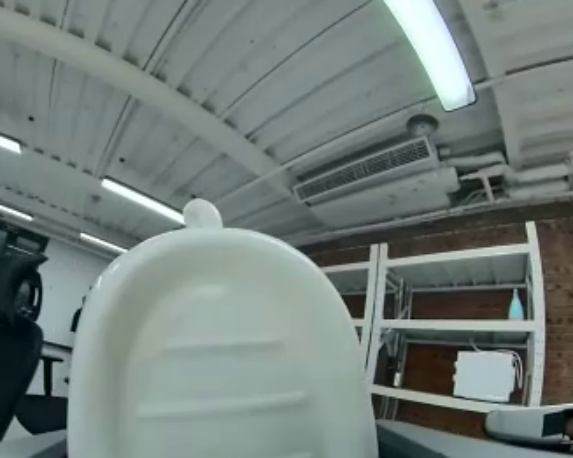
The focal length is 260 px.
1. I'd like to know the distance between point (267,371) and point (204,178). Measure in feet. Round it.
~10 ft
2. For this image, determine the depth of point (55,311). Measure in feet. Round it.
Around 13 ft.
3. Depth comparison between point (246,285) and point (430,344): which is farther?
The more distant is point (430,344).
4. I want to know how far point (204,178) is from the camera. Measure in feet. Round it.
It's roughly 10 ft from the lens.
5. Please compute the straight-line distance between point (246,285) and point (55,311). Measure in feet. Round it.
Somewhere around 21 ft.
